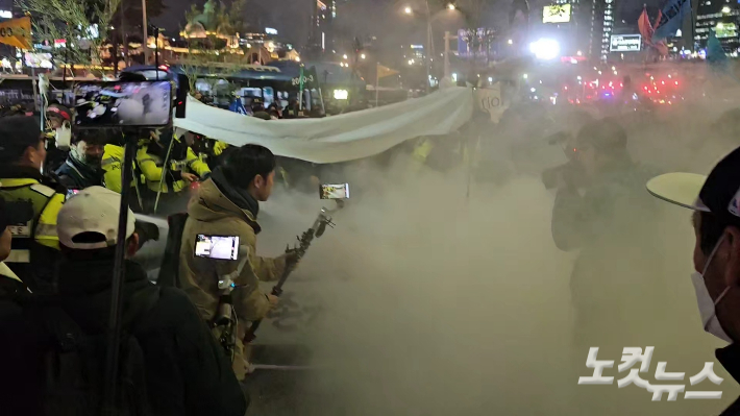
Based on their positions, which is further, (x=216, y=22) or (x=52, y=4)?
(x=216, y=22)

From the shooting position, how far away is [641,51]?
79.9 ft

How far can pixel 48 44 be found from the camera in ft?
51.0

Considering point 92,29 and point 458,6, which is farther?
point 92,29

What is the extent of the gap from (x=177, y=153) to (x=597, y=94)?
12740 mm

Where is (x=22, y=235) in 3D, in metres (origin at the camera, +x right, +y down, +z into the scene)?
(-1.69, 0.13, 2.54)

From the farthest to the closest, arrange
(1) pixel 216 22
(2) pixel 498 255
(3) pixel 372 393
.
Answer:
1. (1) pixel 216 22
2. (2) pixel 498 255
3. (3) pixel 372 393

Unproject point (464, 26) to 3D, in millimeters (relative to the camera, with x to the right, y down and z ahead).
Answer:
(2613, -5024, 14438)

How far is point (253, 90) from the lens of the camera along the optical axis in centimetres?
1661

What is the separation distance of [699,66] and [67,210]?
9.77 meters

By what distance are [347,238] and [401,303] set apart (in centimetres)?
190

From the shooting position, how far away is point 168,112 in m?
1.58

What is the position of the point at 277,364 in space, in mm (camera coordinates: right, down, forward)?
(-704, 1193, 3979)

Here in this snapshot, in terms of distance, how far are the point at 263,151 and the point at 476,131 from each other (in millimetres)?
3612

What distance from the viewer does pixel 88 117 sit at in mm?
1530

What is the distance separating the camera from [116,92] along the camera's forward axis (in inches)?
61.7

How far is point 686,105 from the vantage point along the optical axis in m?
6.68

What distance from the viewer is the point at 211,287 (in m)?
2.71

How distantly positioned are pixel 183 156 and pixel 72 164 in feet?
5.17

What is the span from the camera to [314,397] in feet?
11.8

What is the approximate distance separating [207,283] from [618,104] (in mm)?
8193

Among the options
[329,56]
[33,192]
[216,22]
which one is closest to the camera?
[33,192]

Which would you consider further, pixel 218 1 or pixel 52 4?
pixel 218 1
